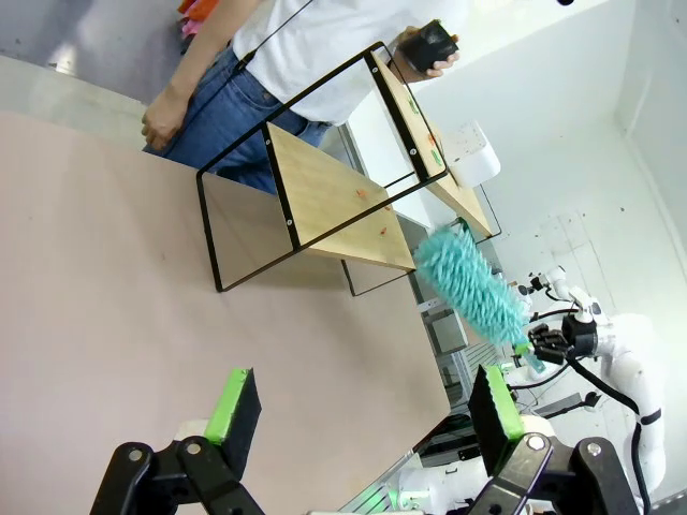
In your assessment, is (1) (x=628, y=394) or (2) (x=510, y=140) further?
(2) (x=510, y=140)

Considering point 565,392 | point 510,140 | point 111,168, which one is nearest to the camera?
point 111,168

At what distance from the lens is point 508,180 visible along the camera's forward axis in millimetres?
3717

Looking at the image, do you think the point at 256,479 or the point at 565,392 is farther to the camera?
the point at 565,392

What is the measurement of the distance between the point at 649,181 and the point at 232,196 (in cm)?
394.9

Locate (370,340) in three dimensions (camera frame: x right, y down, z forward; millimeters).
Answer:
(62, 176, 870)

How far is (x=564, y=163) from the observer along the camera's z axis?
11.157ft

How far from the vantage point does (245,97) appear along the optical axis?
0.701 m

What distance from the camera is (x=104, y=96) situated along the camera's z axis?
1.215 m

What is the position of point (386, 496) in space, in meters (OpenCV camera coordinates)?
(0.114, 0.611, 0.890)

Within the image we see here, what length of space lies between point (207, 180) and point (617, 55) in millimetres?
3157

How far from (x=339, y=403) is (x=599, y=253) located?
139.22 inches

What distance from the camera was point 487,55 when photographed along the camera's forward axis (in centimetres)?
212.4

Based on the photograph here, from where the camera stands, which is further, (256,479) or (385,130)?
(385,130)

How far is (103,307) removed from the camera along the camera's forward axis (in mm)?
382

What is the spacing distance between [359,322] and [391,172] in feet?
2.952

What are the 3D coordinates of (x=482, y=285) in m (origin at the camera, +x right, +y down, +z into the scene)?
(0.247, 0.040, 0.662)

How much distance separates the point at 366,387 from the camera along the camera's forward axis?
0.779 metres

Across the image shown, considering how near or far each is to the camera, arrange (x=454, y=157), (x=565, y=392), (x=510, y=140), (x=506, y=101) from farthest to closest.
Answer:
1. (x=510, y=140)
2. (x=565, y=392)
3. (x=506, y=101)
4. (x=454, y=157)

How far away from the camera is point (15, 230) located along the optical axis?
0.309 meters

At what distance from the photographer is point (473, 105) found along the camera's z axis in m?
2.632

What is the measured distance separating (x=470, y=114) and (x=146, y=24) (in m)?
2.325

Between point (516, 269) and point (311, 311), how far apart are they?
3.437 m
